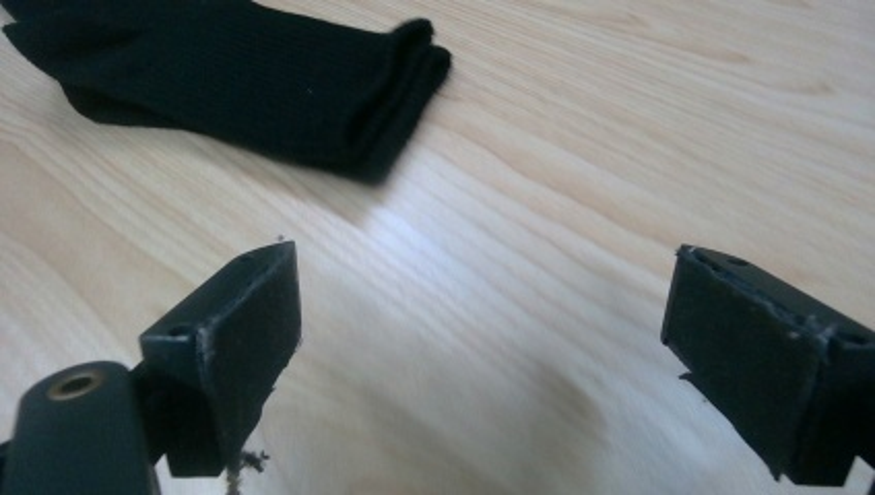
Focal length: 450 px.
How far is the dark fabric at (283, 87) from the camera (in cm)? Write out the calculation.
Physical span ≈ 14.1 cm
Opposite edges: (29, 59), (425, 104)
Span in pixels = sqrt((425 - 29)^2 + (104 - 59)^2) = 399 px
Distance = focal length * physical span / span in pixels = 450 * 14.1 / 399 = 15.9 cm
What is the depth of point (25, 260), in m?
0.143
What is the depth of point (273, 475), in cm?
11.1
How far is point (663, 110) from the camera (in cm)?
17.8
